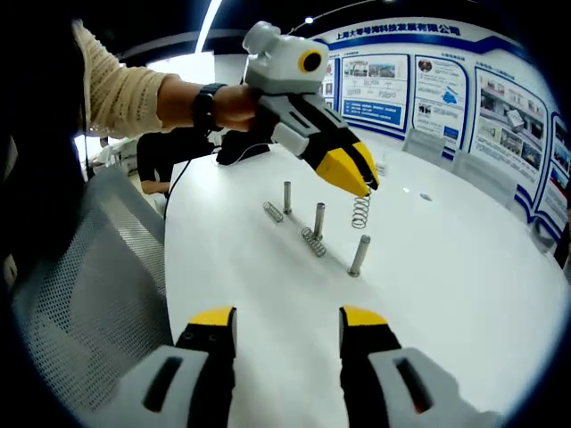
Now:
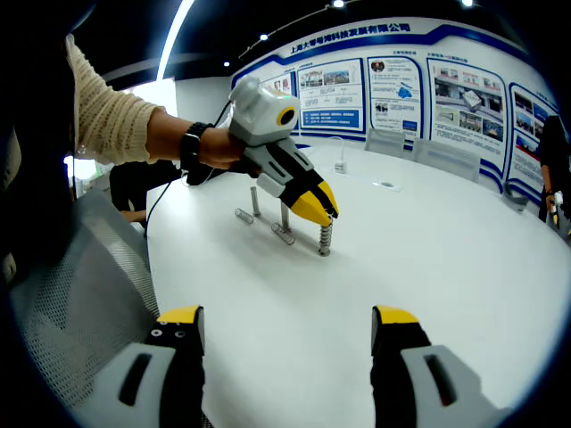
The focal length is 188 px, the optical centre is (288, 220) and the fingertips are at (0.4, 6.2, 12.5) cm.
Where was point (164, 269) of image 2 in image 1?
[179, 262]
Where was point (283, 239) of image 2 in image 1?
[312, 247]
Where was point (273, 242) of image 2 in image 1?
[301, 249]
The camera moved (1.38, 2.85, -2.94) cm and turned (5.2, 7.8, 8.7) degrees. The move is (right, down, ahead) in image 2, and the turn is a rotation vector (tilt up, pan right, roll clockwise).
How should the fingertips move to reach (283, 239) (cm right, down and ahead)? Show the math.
Match in image 1: (312, 247)
Lens distortion: small
Corrected for the turn = (312, 247) rotated by (-5.2, -7.8, -8.7) degrees = (292, 262)
Disparity in y = 262 - 239 = 23 px
Pixels from centre = 262 - 220 = 42 px
Depth = (focal length × move down - pixels from centre × move ahead) / disparity = (188 × 2.85 - 42 × (-2.94)) / 23 = (535.8 - (-123.48)) / 23 = 659.28 / 23 = 28.7 cm
Right of the camera = (x - centre x) × depth / focal length = (283 - 288) × 28.7 / 188 = -0.8 cm
Down from the camera = (y - centre y) × depth / focal length = (239 - 220) × 28.7 / 188 = 2.9 cm
From the fingertips = (right, down, depth) - fingertips = (-0.8, 2.9, 28.7) - (0.4, 6.2, 12.5) = (-1.2, -3.3, 16.2) cm
Between the fingers? no
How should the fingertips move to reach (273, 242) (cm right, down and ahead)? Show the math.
Match in image 1: (301, 249)
Lens distortion: small
Corrected for the turn = (301, 249) rotated by (-5.2, -7.8, -8.7) degrees = (281, 266)
Disparity in y = 266 - 242 = 24 px
Pixels from centre = 266 - 220 = 46 px
Depth = (focal length × move down - pixels from centre × move ahead) / disparity = (188 × 2.85 - 46 × (-2.94)) / 24 = (535.8 - (-135.24)) / 24 = 671.04 / 24 = 28.0 cm
Right of the camera = (x - centre x) × depth / focal length = (273 - 288) × 28.0 / 188 = -2.2 cm
Down from the camera = (y - centre y) × depth / focal length = (242 - 220) × 28.0 / 188 = 3.3 cm
From the fingertips = (right, down, depth) - fingertips = (-2.2, 3.3, 28.0) - (0.4, 6.2, 12.5) = (-2.6, -2.9, 15.5) cm
Between the fingers? no
